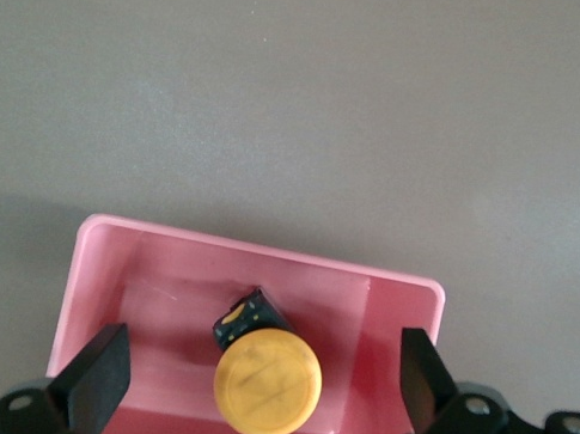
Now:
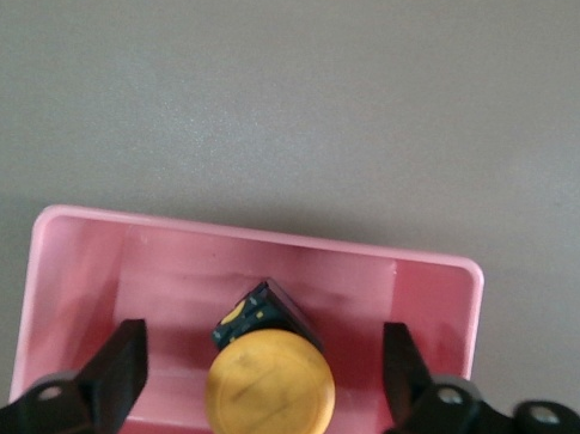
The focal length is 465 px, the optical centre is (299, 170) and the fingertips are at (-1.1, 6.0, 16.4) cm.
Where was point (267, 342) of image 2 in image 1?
[270, 338]
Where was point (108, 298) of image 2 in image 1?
[118, 296]
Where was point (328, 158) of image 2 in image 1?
[318, 185]
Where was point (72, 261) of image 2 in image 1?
[100, 262]
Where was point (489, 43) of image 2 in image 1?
[461, 97]
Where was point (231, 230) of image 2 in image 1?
[231, 242]
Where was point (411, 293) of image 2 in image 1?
[382, 306]
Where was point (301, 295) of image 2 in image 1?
[287, 302]
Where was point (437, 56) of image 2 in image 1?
[417, 105]
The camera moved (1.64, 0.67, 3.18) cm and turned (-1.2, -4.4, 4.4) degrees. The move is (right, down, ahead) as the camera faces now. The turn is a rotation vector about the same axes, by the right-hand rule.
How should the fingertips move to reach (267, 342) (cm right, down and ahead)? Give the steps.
Same point in image 1: (270, 338)
Lens distortion: small
Without the rotation = (270, 338) rotated by (1.2, 4.4, -4.4) degrees = (318, 327)
Disparity in x = 318 − 267 = 51 px
Pixels from centre = 318 − 299 = 19 px
Depth = (focal length × move right − pixels from centre × move ahead) ÷ disparity = (465 × 1.64 − 19 × 3.18) ÷ 51 = (762.6 − 60.42) ÷ 51 = 702.18 ÷ 51 = 13.8 cm
Right of the camera = (x − centre x) × depth ÷ focal length = (267 − 299) × 13.8 ÷ 465 = -0.9 cm
Down from the camera = (y − centre y) × depth ÷ focal length = (342 − 170) × 13.8 ÷ 465 = 5.1 cm
From the fingertips = (right, down, depth) − fingertips = (-0.9, 5.1, 13.8) − (-1.1, 6.0, 16.4) = (0.2, -0.9, -2.6) cm
Between the fingers? maybe
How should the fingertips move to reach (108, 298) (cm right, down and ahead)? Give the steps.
Same point in image 1: (118, 296)
Lens distortion: small
Without the rotation = (118, 296) rotated by (1.2, 4.4, -4.4) degrees = (168, 294)
Disparity in x = 168 − 108 = 60 px
Pixels from centre = 168 − 299 = -131 px
Depth = (focal length × move right − pixels from centre × move ahead) ÷ disparity = (465 × 1.64 − (-131) × 3.18) ÷ 60 = (762.6 − (-416.58)) ÷ 60 = 1179.18 ÷ 60 = 19.7 cm
Right of the camera = (x − centre x) × depth ÷ focal length = (108 − 299) × 19.7 ÷ 465 = -8.1 cm
Down from the camera = (y − centre y) × depth ÷ focal length = (298 − 170) × 19.7 ÷ 465 = 5.4 cm
From the fingertips = (right, down, depth) − fingertips = (-8.1, 5.4, 19.7) − (-1.1, 6.0, 16.4) = (-7.0, -0.6, 3.3) cm
Between the fingers? no
